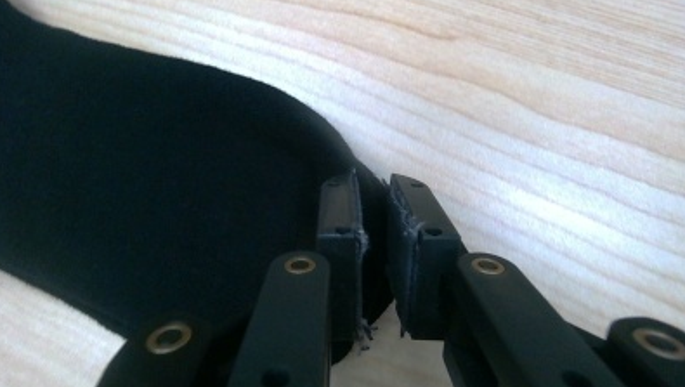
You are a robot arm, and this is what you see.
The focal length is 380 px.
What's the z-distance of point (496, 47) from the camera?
The depth is 139 millimeters.
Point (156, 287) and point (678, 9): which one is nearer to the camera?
point (156, 287)
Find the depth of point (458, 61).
Close to 138 millimeters.
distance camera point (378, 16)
About 146 millimeters.
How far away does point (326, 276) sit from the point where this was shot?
Close to 67 millimeters.
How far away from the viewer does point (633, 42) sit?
Approximately 137 millimeters.
